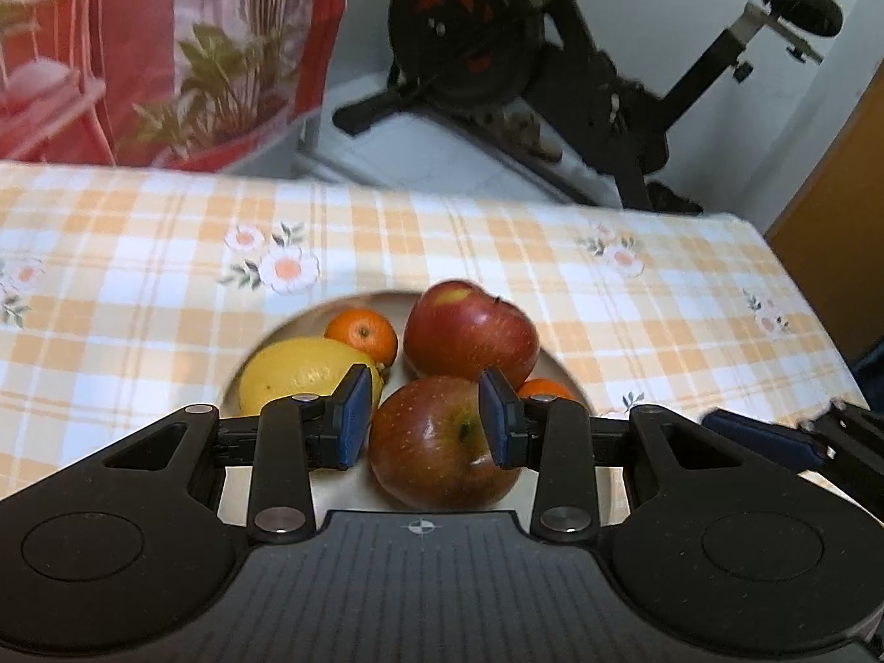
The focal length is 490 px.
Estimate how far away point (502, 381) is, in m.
0.134
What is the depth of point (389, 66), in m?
1.540
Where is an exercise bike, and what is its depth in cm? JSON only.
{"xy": [466, 11], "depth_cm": 111.4}
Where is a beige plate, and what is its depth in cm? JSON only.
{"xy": [354, 488], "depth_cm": 21.1}
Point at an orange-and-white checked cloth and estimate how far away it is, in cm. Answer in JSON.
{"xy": [84, 304], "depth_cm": 23.9}
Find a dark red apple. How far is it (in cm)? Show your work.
Position in the image: (459, 330)
Edge pixels: (406, 323), (538, 340)
Size in pixels = √((538 − 406)² + (340 − 323)²) = 133 px
True size ≈ 6.6 cm
Depth = focal length × true size ÷ size in pixels = 490 × 6.6 ÷ 133 = 24.3 cm
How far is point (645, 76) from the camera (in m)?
1.184
